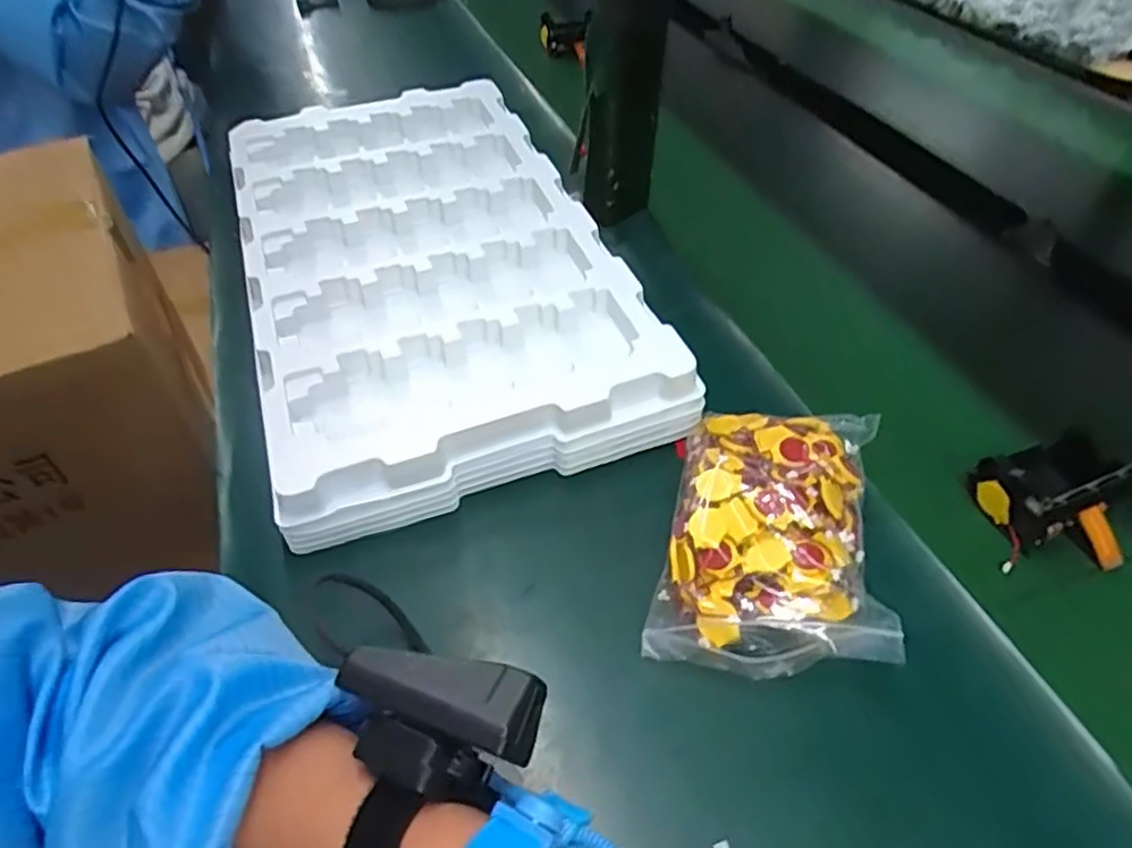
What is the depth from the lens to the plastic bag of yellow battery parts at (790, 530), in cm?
37.3
